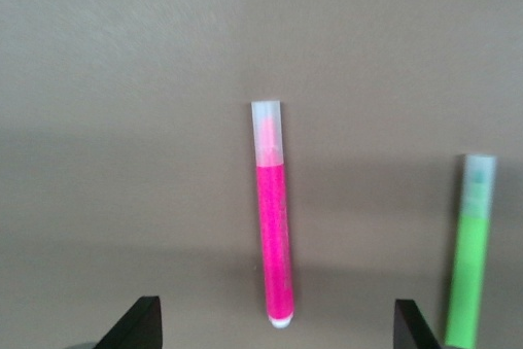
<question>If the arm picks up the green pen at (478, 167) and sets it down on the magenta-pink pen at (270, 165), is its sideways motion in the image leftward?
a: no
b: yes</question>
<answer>b</answer>
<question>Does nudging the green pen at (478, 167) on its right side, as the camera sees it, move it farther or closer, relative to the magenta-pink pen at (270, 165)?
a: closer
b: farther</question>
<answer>a</answer>
